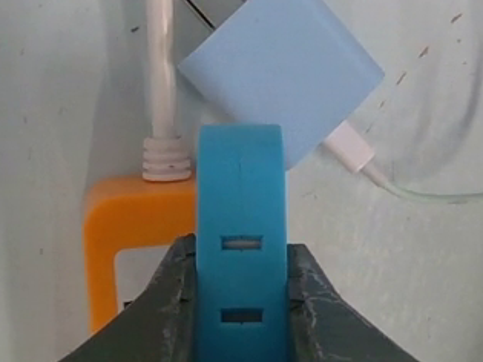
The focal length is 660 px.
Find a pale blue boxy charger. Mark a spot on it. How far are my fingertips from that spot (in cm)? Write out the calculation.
Where the fingertips would meet: pixel (250, 260), depth ≈ 14.9 cm
Pale blue boxy charger: pixel (282, 66), depth ≈ 17.7 cm
Ahead = object depth - fingertip depth = 17.7 - 14.9 = 2.8 cm
Right of the fingertips ≈ 0.8 cm
Down from the fingertips ≈ -4.8 cm
Total distance = √(ahead² + right² + down²) = √(2.8² + 0.8² + (-4.8)²) = 5.6 cm
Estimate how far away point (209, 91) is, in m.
0.176
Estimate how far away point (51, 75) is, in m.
0.191
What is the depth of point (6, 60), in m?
0.188
